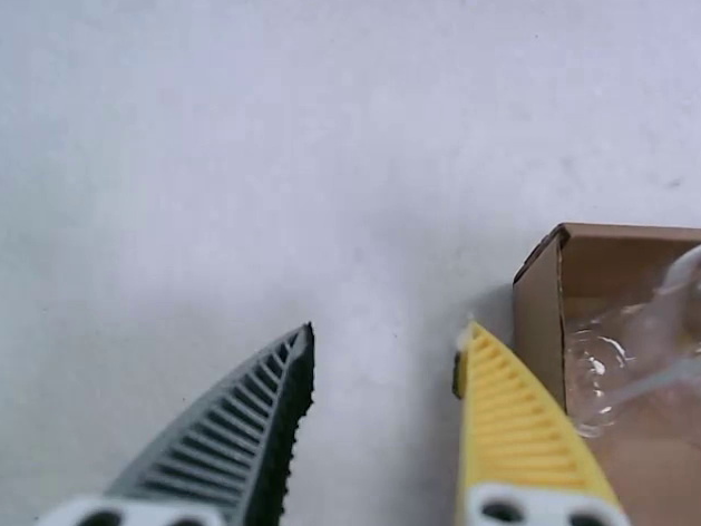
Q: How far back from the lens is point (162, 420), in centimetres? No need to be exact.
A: 19 cm
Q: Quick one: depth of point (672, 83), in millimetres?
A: 239 mm
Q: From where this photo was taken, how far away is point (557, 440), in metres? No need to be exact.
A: 0.10 m
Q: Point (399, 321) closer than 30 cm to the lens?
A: yes
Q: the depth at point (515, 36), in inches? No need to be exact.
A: 10 in
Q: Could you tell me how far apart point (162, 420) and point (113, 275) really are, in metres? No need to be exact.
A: 0.06 m
